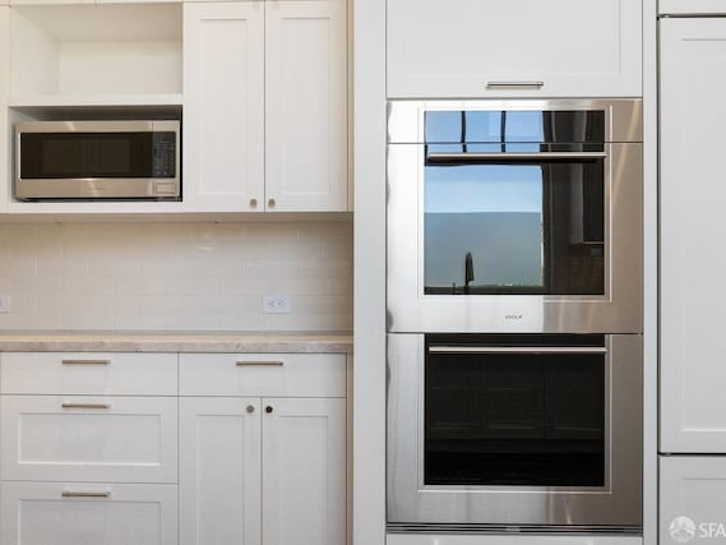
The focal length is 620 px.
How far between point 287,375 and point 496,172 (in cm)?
99

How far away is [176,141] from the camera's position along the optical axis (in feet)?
7.66

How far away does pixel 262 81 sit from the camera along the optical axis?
2316 millimetres

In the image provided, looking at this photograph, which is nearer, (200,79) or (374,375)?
(374,375)

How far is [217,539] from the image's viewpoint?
2.17m

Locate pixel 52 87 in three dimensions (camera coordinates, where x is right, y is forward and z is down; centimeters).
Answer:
(-134, 268, -80)

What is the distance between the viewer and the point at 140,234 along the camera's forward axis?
2742 mm

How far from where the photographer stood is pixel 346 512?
216cm

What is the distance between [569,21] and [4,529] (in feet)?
8.48

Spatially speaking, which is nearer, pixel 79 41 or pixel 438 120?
pixel 438 120

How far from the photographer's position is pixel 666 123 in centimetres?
191

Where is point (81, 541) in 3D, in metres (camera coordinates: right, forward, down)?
(-1.01, 2.21, 0.96)

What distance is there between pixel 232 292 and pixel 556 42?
164 centimetres

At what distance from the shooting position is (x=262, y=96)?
2.32 m

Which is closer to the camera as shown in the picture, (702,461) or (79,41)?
(702,461)

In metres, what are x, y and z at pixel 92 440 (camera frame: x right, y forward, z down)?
(-0.96, 2.20, 0.60)

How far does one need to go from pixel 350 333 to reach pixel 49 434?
120cm

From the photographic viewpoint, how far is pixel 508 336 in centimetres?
195

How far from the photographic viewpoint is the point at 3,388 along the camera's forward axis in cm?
221

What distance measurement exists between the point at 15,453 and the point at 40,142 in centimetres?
116

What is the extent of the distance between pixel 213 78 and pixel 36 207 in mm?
849
